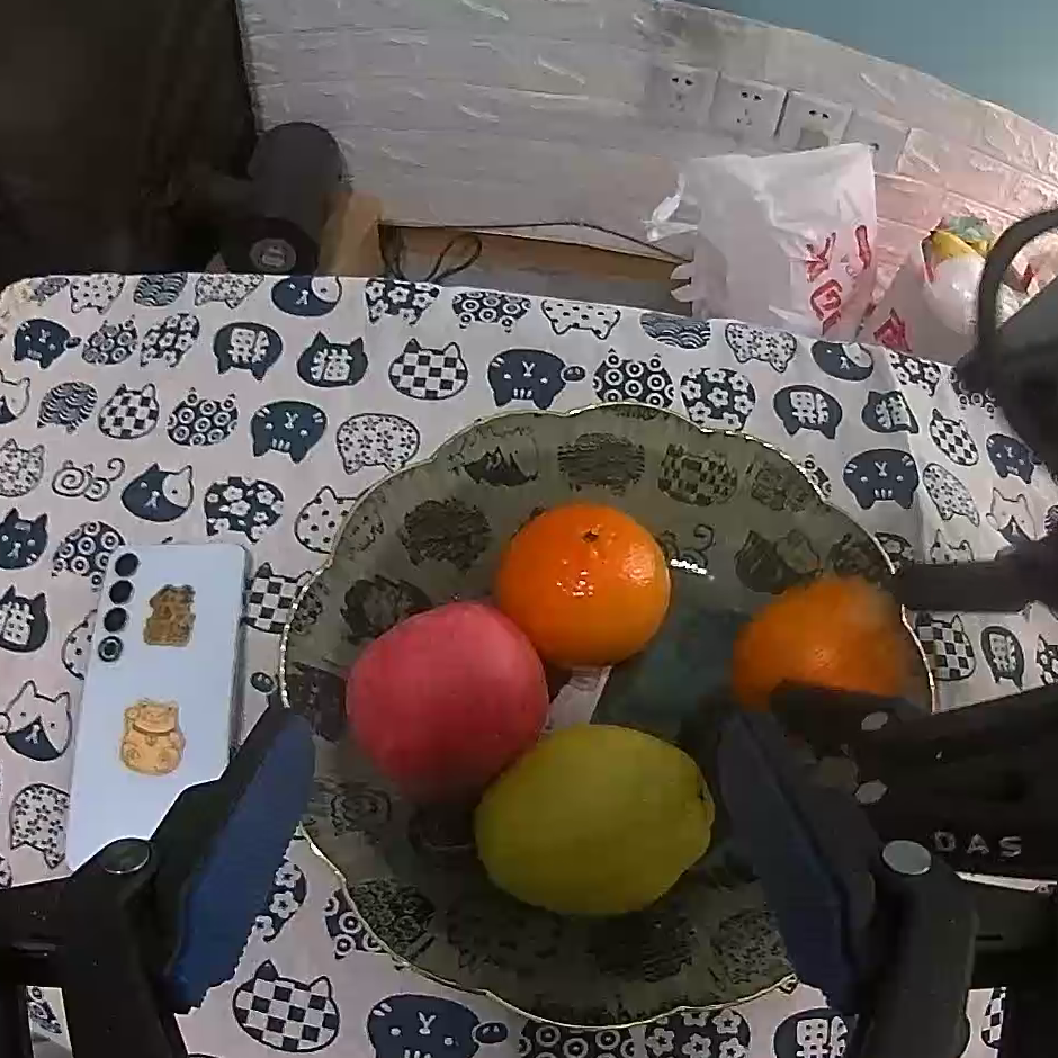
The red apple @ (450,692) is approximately 7 cm in width.
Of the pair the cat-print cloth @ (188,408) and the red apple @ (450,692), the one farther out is the cat-print cloth.
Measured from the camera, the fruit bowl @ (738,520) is 32 cm away.
